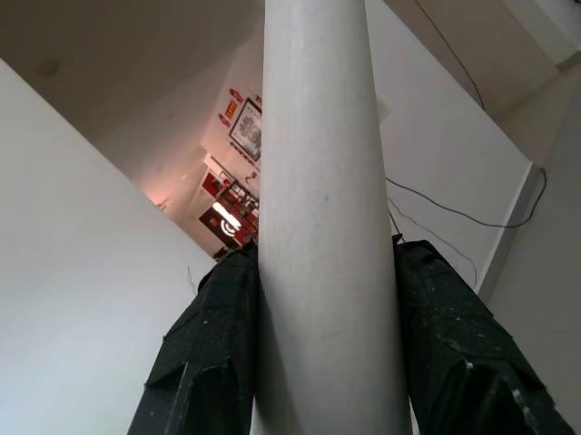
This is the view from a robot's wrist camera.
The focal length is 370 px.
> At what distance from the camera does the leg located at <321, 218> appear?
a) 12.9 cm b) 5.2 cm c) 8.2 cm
c
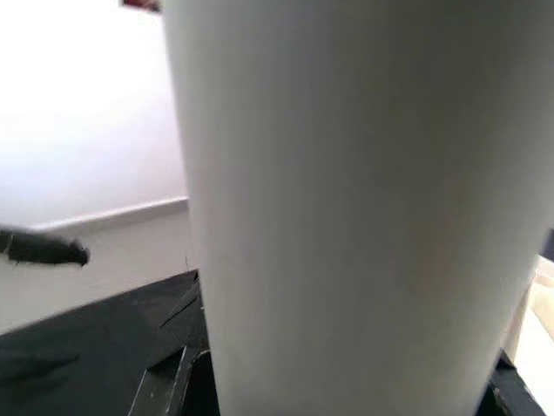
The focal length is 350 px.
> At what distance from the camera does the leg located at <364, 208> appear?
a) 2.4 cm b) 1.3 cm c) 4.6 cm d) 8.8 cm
c
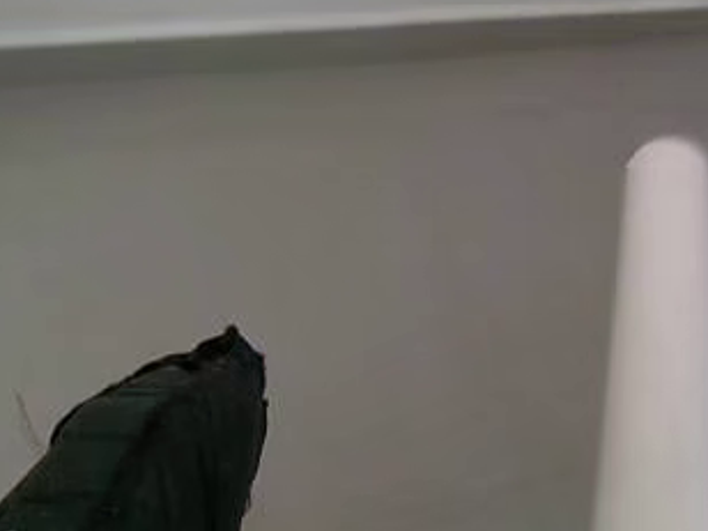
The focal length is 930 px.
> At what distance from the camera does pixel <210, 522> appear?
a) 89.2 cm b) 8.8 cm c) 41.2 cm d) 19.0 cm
b
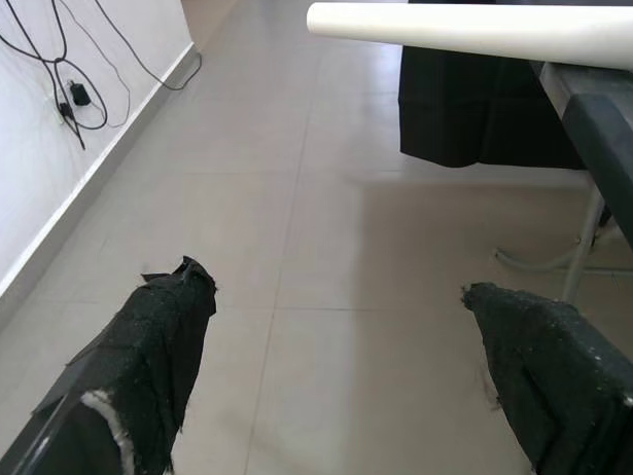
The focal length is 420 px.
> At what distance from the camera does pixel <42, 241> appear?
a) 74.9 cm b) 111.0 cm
b
